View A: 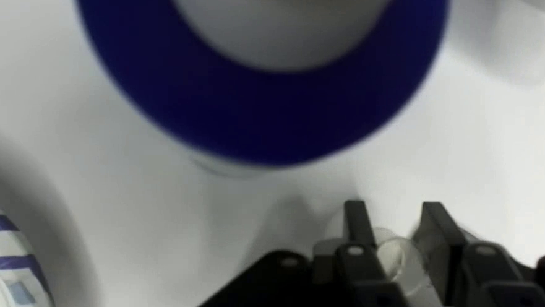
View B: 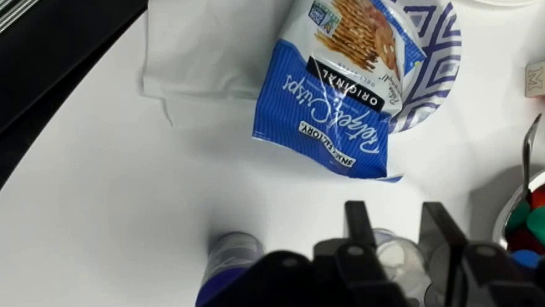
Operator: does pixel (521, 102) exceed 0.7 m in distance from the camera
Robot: No
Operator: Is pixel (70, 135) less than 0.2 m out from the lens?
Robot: No
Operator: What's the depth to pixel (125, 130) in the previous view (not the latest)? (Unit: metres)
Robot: 0.191 m
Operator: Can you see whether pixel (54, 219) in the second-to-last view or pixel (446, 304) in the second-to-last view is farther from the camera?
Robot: Pixel (54, 219) in the second-to-last view
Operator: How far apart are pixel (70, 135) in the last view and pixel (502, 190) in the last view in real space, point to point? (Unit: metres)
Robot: 0.389 m
